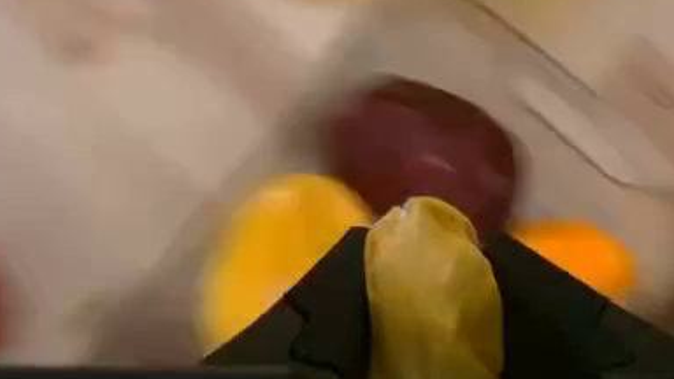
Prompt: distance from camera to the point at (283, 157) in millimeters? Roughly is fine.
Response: 285 mm.

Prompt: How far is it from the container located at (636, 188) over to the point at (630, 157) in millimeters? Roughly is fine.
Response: 17 mm.

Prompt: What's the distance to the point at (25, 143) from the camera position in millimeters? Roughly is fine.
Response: 283 mm.

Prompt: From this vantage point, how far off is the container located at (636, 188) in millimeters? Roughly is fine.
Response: 287 mm.

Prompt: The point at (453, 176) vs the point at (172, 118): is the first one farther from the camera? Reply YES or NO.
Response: NO.

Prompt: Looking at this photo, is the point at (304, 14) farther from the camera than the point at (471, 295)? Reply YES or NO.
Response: YES.

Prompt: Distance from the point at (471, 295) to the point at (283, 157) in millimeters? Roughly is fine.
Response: 210 mm.

